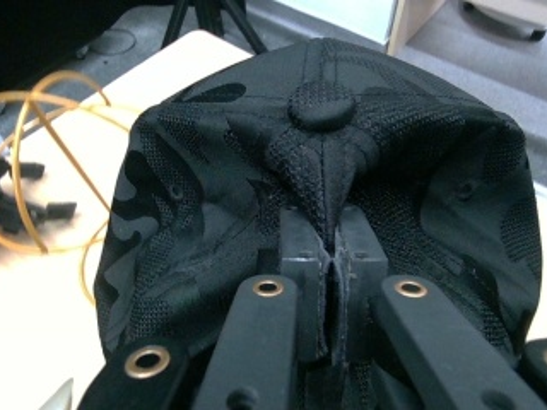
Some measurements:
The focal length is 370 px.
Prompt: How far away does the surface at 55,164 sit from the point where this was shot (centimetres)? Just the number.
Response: 57.4

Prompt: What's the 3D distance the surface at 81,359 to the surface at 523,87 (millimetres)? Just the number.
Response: 1720

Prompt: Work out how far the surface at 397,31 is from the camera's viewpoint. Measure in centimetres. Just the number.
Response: 147.4

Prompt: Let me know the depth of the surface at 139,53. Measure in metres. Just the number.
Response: 1.717

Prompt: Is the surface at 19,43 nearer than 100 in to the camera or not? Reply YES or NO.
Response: YES

